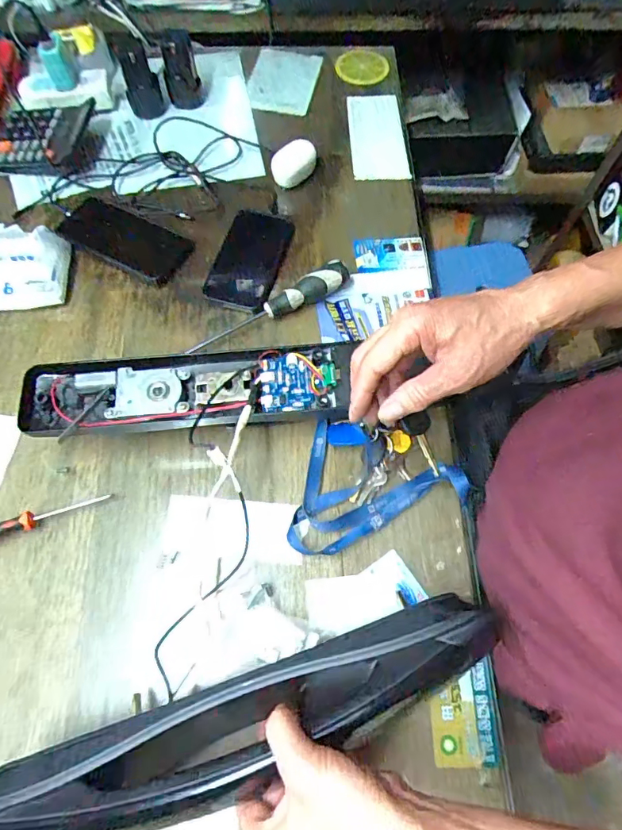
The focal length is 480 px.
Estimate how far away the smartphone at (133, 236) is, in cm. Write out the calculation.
Edges: (65, 216), (179, 269)
Real span across the line of sight: about 16.3 cm
Span in pixels = sqrt((179 - 65)^2 + (269 - 216)^2) = 126 px
Depth = focal length * real span / span in pixels = 480 * 16.3 / 126 = 62.1 cm
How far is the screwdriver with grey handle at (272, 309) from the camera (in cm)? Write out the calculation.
Edges: (185, 355), (346, 266)
Real span across the line of sight: about 20.9 cm
Span in pixels = sqrt((346 - 185)^2 + (355 - 266)^2) = 184 px
Depth = focal length * real span / span in pixels = 480 * 20.9 / 184 = 54.5 cm
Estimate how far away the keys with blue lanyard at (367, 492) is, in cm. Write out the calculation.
Edges: (304, 486), (470, 486)
Real span across the line of sight: about 16.9 cm
Span in pixels = 470 - 304 = 166 px
Depth = focal length * real span / span in pixels = 480 * 16.9 / 166 = 48.9 cm
